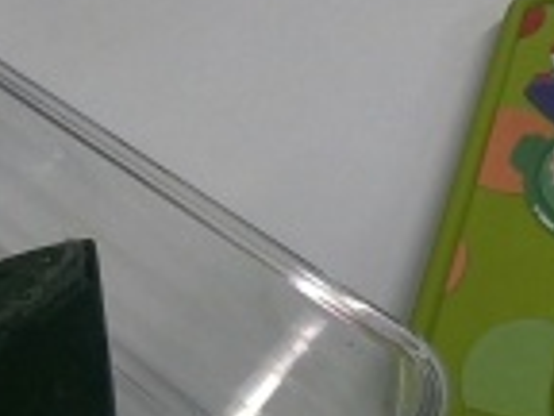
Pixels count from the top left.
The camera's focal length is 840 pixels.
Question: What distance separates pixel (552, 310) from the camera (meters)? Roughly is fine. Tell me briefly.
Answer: Measured from the camera, pixel (552, 310) is 0.18 meters away.

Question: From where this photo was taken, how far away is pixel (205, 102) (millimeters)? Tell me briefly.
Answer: From the viewpoint of this photo, pixel (205, 102) is 242 millimeters away.

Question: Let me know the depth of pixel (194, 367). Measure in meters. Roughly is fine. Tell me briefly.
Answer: The estimated depth of pixel (194, 367) from the camera is 0.19 meters.

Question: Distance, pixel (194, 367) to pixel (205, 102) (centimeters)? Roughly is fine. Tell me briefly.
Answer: The Euclidean distance from pixel (194, 367) to pixel (205, 102) measures 8 centimeters.

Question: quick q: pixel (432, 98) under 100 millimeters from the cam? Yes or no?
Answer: No.

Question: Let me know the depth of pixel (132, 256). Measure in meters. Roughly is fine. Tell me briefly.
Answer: The z-distance from the camera to pixel (132, 256) is 0.21 meters.

